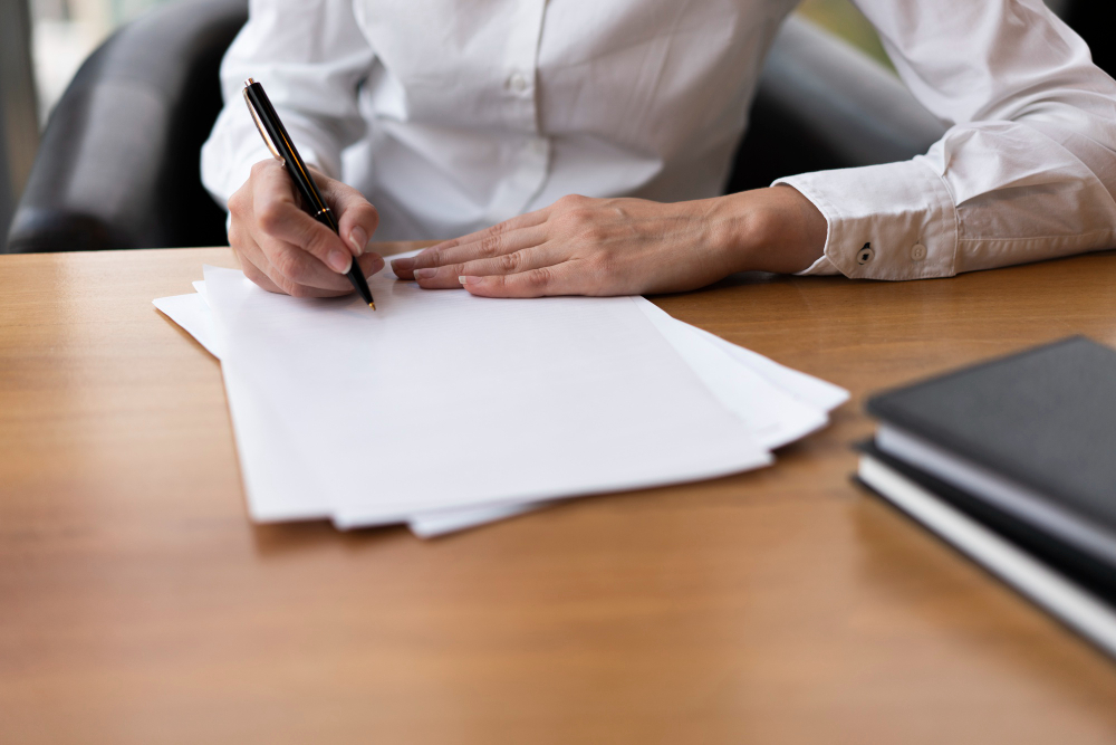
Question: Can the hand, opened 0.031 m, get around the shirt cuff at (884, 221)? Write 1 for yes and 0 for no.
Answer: 0

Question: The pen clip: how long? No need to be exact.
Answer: Approximately 0.04 m.

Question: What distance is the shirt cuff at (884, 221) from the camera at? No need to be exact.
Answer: Approximately 0.51 m.

